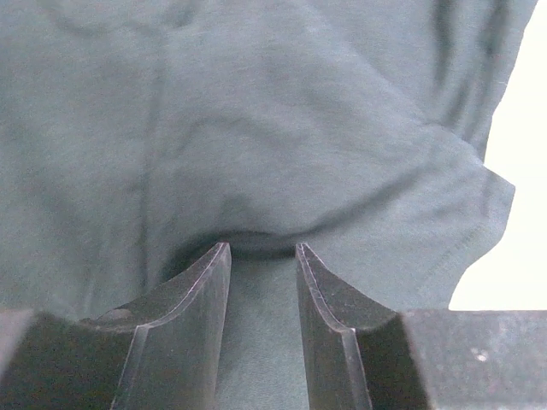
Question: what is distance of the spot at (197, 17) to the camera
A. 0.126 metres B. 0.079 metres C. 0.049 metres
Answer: A. 0.126 metres

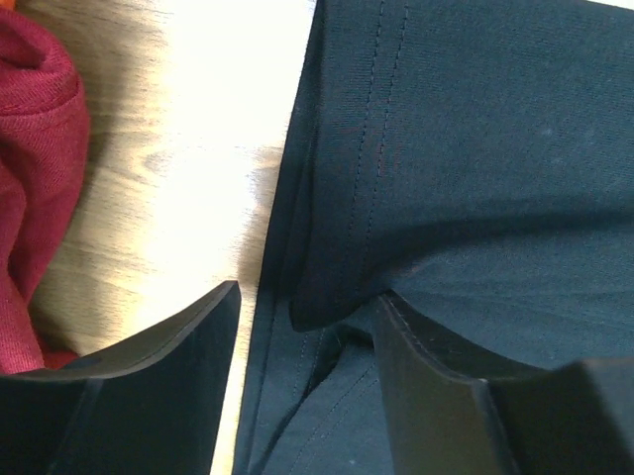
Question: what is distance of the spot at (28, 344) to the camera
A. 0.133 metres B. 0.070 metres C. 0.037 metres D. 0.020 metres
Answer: A. 0.133 metres

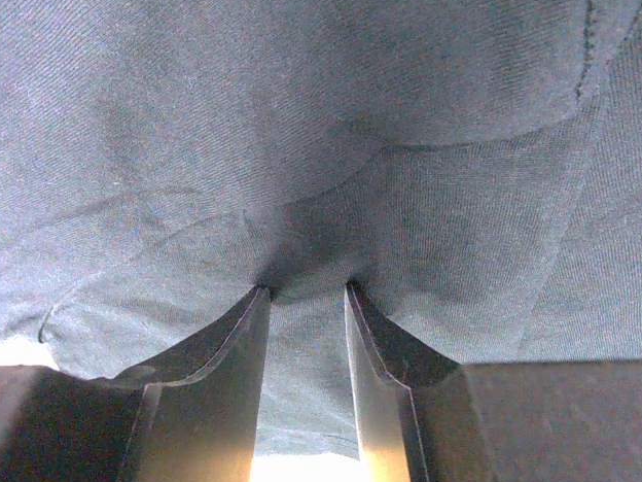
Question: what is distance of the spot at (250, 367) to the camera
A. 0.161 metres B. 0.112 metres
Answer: B. 0.112 metres

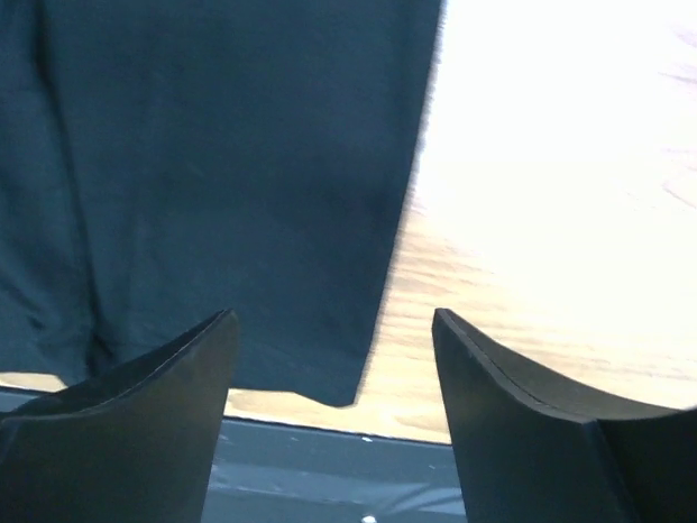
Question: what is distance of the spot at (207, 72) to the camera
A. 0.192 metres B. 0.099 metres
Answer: A. 0.192 metres

